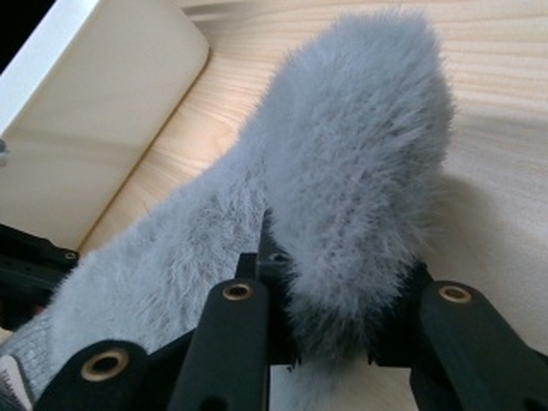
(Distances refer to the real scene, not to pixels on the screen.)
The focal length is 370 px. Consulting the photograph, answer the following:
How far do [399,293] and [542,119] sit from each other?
11.0 centimetres

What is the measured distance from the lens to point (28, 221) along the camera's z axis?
28.5 cm

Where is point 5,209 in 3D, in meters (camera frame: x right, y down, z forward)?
(-0.192, 0.003, 0.272)

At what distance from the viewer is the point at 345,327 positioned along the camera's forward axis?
0.08 metres

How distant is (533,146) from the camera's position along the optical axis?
0.444 feet

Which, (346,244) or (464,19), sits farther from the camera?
(464,19)

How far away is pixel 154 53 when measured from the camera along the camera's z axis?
30.0 cm

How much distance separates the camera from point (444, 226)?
14.3cm

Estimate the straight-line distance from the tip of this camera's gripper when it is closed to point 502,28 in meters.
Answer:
0.14

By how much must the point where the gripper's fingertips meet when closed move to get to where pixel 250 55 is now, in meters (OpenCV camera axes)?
(-0.031, -0.127, 0.187)

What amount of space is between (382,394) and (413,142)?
9.3cm

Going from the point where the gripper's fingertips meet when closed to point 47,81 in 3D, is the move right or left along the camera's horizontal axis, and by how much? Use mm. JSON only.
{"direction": "left", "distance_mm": 167}

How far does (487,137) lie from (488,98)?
0.02 metres

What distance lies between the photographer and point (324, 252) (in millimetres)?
77

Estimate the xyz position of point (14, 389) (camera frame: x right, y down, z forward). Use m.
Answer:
(-0.108, 0.077, 0.158)

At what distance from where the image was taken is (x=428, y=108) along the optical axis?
7.8 centimetres

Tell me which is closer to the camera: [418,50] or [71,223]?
[418,50]

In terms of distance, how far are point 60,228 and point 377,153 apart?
29.9 centimetres

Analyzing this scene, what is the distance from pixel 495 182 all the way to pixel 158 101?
26.7 cm

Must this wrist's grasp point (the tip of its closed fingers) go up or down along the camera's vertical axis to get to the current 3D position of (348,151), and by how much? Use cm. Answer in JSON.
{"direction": "up", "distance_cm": 1.8}

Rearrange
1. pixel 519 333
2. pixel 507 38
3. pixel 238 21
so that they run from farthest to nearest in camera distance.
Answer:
1. pixel 238 21
2. pixel 507 38
3. pixel 519 333

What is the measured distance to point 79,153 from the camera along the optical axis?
0.948ft

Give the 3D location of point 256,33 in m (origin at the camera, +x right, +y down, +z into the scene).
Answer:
(-0.015, -0.144, 0.312)

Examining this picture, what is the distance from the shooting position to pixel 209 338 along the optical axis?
0.06 metres

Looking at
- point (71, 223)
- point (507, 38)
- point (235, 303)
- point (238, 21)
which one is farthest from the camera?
point (238, 21)

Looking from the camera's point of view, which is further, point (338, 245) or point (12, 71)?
point (12, 71)

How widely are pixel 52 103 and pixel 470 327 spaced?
0.954 feet
